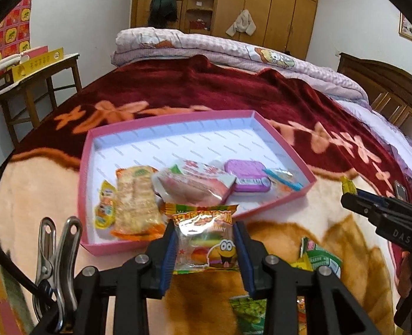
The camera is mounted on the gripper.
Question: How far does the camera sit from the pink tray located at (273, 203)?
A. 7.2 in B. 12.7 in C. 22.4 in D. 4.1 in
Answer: A

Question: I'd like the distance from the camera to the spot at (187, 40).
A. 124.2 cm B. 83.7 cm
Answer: B

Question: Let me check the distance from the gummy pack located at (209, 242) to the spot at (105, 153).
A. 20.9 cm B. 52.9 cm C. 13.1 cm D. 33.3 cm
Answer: A

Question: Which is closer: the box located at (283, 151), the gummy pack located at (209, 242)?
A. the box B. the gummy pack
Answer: B

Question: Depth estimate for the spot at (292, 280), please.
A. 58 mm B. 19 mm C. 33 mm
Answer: A

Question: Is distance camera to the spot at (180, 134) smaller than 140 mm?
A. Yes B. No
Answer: B

